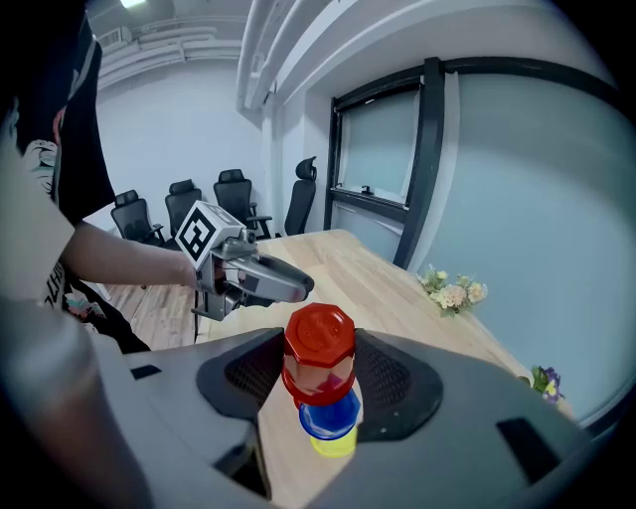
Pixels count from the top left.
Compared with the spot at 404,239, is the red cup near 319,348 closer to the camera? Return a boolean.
True
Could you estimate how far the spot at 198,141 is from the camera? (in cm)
Roughly 133 cm from the viewpoint.
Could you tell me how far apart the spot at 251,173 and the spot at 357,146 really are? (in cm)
151 cm
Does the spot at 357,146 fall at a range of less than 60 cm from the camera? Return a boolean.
False
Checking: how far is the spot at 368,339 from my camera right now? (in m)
About 0.09 m from the camera.
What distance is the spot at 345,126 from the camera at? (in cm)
Somewhere near 107 cm.
